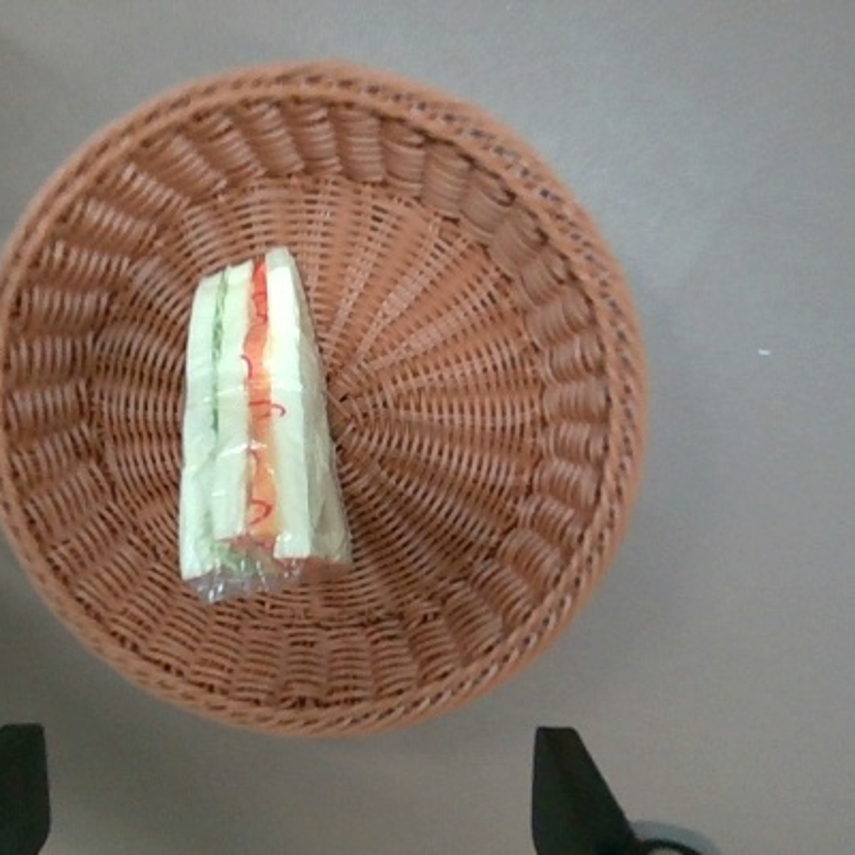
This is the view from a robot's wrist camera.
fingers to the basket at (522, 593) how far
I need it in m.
0.235 metres.
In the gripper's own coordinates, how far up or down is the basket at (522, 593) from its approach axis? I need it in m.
Down by 0.039 metres.
